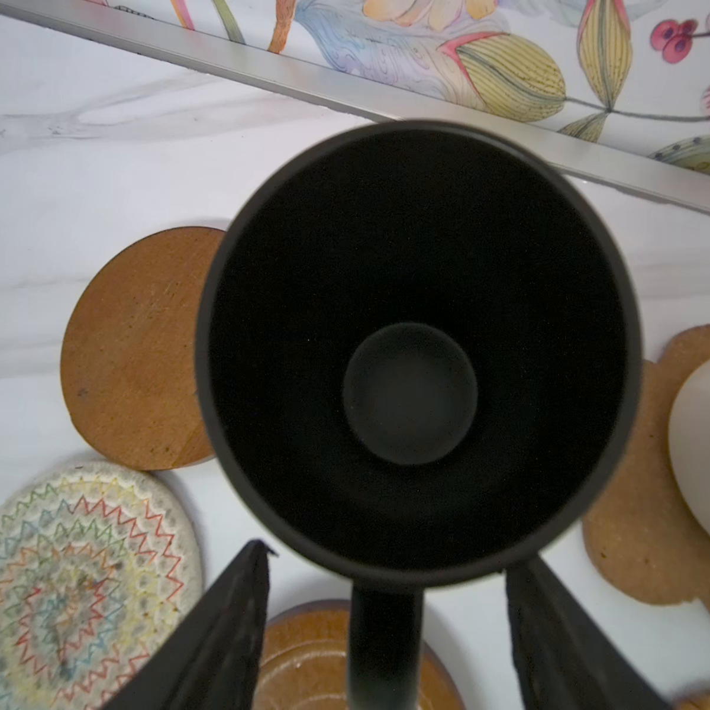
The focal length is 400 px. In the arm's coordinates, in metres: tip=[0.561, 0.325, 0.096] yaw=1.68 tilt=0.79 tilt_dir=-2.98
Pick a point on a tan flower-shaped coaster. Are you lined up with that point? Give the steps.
Tan flower-shaped coaster: pixel (639, 491)
Spot straight below the gripper: (386, 567)
Error right in the picture ≈ 0.099 m
Error up in the picture ≈ 0.016 m
Picture right, in the arm's axes = (cos(yaw), sin(yaw)) = (cos(1.68), sin(1.68)) = (-0.109, 0.994)
Picture up, in the arm's axes = (-sin(yaw), cos(yaw)) = (-0.994, -0.109)
Move = error right × picture right + error up × picture up = 0.099 × (-0.109, 0.994) + 0.016 × (-0.994, -0.109) = (-0.027, 0.097) m
Target = tip + move = (0.561, 0.325) + (-0.027, 0.097) = (0.534, 0.422) m
Length of the move = √((-0.027)² + 0.097²) = 0.101 m
Lined up (within 0.02 m)? 0.101 ≥ 0.02, so no
